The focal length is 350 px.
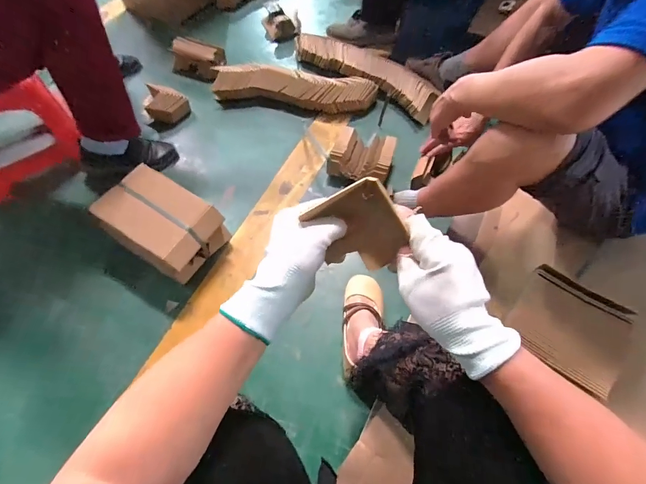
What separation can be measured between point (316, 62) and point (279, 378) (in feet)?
3.543

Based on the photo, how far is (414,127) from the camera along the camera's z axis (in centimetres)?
114.4

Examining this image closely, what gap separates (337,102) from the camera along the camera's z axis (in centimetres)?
112.1

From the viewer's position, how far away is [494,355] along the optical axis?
28.4 centimetres

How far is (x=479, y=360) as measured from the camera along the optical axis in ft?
0.939

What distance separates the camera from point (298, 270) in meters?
0.319

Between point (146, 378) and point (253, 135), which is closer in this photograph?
point (146, 378)

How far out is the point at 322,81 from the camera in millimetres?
1131

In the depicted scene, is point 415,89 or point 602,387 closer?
point 602,387

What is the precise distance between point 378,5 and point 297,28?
316 millimetres

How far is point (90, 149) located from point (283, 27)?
0.863 metres

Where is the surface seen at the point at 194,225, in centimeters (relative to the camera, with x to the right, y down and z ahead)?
(-28.3, -3.6, 77.6)

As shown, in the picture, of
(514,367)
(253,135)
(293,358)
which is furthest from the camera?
(253,135)

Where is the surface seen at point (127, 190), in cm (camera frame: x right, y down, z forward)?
(-43.5, -11.4, 78.1)

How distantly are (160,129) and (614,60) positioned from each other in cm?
117.7

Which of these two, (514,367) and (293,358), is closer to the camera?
(514,367)

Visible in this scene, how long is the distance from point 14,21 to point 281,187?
25.40 inches

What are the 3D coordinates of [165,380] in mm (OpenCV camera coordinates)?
(-123, 108, 275)

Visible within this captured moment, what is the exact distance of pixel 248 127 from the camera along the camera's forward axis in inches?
44.78

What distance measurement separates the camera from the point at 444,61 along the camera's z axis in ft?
3.834

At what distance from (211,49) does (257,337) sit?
50.22 inches

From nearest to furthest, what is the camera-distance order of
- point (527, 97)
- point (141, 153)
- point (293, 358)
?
point (527, 97) < point (293, 358) < point (141, 153)

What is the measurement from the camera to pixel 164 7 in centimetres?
148.8
